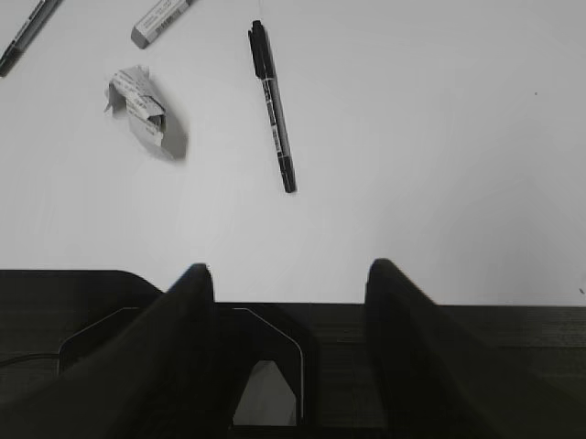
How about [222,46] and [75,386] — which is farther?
[222,46]

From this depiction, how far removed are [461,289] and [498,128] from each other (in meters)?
0.126

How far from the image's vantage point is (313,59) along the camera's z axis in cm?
36.1

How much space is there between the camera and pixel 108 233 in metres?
0.359

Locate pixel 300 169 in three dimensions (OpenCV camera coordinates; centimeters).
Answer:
(0.4, -2.6, 35.3)

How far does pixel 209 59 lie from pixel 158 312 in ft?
1.021

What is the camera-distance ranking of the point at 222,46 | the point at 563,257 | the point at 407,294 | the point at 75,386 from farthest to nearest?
the point at 222,46, the point at 563,257, the point at 407,294, the point at 75,386

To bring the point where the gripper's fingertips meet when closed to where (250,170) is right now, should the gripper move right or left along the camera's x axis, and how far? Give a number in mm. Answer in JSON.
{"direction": "left", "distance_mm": 34}

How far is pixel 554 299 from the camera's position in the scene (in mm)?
332

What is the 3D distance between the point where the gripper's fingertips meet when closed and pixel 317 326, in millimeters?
950

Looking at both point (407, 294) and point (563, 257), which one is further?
point (563, 257)

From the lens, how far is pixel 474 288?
0.336 m

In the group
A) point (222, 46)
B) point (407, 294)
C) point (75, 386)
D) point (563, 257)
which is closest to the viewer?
point (75, 386)

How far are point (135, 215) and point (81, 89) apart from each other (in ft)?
0.377

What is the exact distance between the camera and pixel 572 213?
13.21 inches

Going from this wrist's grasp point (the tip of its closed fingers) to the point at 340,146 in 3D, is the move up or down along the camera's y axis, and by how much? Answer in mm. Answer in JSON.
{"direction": "up", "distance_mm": 69}

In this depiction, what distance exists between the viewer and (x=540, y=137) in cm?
34.2

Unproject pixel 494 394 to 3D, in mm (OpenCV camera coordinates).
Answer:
(28, 27, 64)

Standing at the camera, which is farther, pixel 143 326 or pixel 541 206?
pixel 541 206

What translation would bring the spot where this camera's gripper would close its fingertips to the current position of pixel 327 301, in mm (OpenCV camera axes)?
(26, 50, 222)

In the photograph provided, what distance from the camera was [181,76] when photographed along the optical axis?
367mm

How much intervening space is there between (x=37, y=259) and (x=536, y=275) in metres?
0.384

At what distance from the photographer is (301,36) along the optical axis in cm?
36.4

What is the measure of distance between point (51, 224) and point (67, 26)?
166 millimetres

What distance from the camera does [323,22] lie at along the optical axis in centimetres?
36.4

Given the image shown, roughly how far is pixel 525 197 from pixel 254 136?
0.212m

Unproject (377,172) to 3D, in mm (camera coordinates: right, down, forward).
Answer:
(64, -23, 348)
